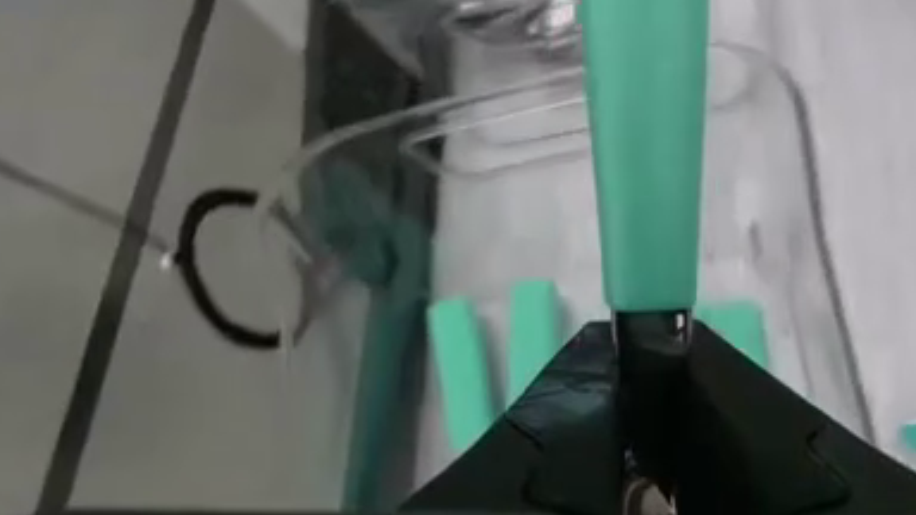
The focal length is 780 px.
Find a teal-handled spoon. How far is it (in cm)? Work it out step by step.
Pixel: (638, 58)
Edge pixels: (583, 53), (707, 53)
Size in the image = 707 - 583 = 124 px
Real size ≈ 1.4 cm
Distance = focal length * real size / size in the image = 780 * 1.4 / 124 = 8.8 cm
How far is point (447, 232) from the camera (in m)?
0.340
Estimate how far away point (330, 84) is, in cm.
37.4
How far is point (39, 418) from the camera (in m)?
1.524
